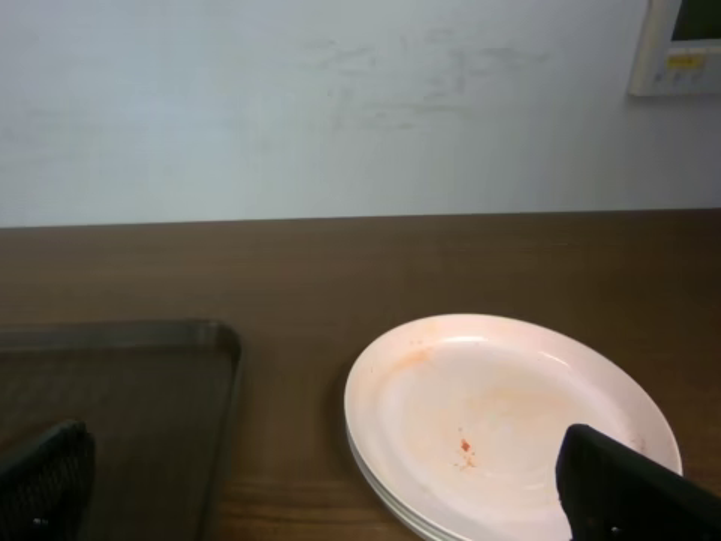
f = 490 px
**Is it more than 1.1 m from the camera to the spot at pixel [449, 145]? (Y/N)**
N

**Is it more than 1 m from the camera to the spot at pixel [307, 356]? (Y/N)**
N

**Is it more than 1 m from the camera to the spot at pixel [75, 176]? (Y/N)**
N

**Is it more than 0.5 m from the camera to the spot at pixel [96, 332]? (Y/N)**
N

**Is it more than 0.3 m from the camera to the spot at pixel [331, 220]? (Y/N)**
Y

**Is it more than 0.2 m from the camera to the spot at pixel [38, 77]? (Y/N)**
Y

